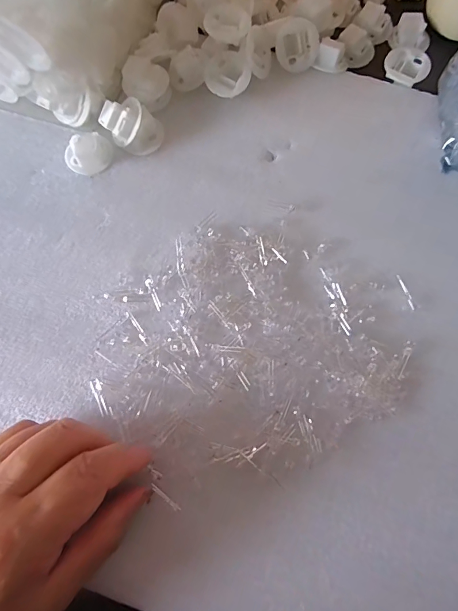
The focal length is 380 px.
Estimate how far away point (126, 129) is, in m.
0.26
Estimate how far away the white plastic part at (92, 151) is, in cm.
26.9
